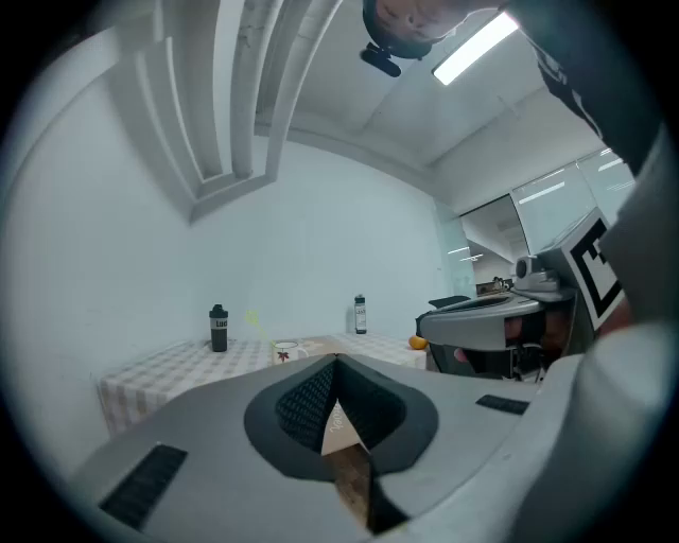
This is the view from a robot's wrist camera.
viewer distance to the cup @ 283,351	17.6 in
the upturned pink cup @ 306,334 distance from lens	upturned pink cup not visible
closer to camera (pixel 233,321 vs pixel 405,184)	pixel 233,321
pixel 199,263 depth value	30.2 in
